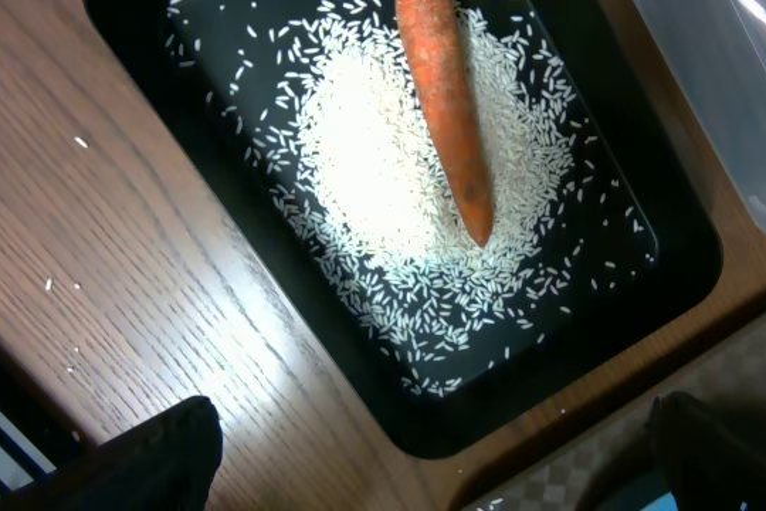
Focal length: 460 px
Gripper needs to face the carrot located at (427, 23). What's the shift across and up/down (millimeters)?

2 left and 75 up

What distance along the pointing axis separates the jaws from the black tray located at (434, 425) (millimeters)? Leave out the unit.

115

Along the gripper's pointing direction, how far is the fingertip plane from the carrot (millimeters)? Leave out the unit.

158

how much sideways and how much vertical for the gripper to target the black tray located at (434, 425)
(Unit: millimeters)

1 right and 122 down

